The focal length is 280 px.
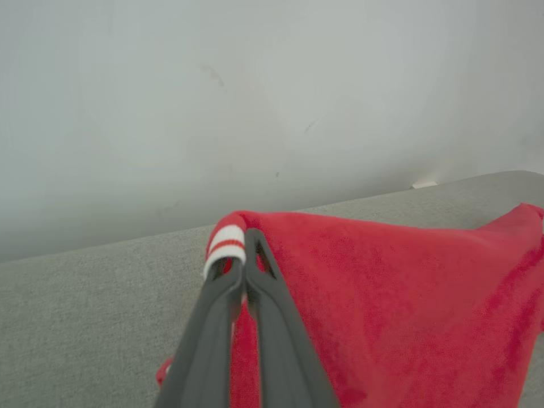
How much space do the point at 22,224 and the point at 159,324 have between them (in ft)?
1.104

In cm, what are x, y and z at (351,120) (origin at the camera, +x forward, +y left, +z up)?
(46.3, -12.5, 13.4)

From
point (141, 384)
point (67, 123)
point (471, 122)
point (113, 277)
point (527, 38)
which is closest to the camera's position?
point (141, 384)

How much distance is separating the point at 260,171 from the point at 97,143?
0.248 metres

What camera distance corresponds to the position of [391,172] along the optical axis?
0.621m

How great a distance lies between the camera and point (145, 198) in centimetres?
42.0

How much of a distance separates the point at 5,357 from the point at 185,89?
0.297 metres

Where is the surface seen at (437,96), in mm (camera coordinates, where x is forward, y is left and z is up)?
(493, -274, 181)

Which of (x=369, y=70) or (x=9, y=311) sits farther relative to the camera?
(x=369, y=70)

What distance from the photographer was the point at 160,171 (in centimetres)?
39.2

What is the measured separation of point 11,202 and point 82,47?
24.6 centimetres

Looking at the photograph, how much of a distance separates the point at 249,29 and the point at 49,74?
0.708 feet

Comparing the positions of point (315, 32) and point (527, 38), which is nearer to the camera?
point (315, 32)

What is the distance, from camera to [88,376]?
0.167 meters

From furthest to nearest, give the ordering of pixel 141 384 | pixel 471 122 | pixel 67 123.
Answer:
1. pixel 471 122
2. pixel 67 123
3. pixel 141 384

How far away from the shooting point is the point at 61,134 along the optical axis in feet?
0.975

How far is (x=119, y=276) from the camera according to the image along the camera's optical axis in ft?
0.733

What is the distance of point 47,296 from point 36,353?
0.045m

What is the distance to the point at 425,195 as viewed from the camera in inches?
17.26

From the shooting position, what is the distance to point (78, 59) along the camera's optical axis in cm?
25.1

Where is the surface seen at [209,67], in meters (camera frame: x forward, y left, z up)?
(0.311, 0.072, 0.158)

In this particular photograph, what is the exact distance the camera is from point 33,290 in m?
0.198

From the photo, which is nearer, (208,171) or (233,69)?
(233,69)
